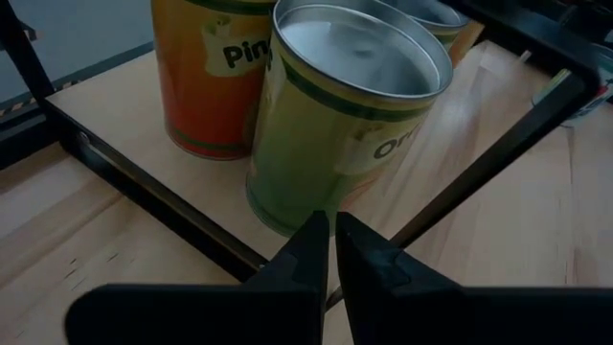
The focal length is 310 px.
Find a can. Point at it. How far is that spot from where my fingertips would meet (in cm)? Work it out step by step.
Where the fingertips would meet: pixel (337, 230), depth ≈ 11.0 cm
Can: pixel (348, 120), depth ≈ 10.0 cm
Ahead = object depth − fingertip depth = 10.0 − 11.0 = -1.0 cm
Right of the fingertips ≈ 0.3 cm
Down from the fingertips ≈ -3.7 cm
Total distance = √(ahead² + right² + down²) = √((-1.0)² + 0.3² + (-3.7)²) = 3.8 cm
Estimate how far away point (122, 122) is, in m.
0.18
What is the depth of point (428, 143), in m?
0.31
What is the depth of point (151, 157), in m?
0.17
